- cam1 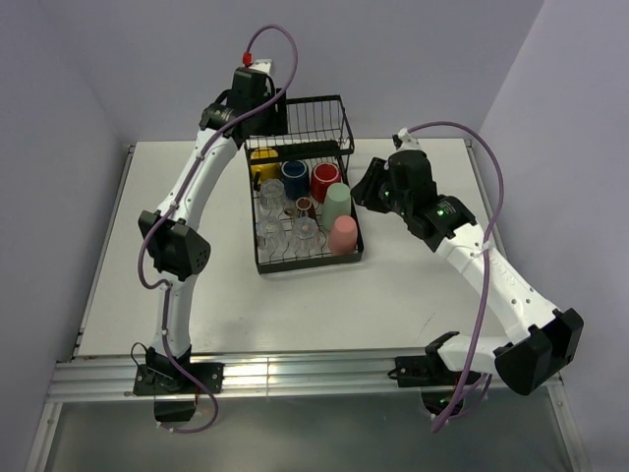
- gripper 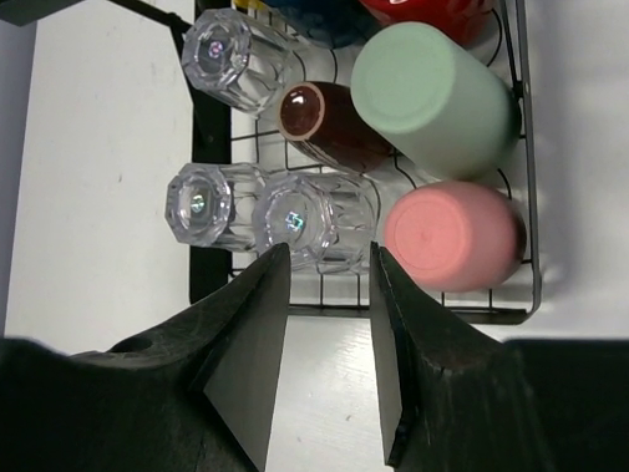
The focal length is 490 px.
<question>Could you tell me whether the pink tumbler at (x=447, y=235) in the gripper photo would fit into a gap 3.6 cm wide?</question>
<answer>nope</answer>
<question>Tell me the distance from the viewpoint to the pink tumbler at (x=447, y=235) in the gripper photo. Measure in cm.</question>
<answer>26.2 cm</answer>
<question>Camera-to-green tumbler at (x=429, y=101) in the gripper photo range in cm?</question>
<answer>24.9 cm</answer>
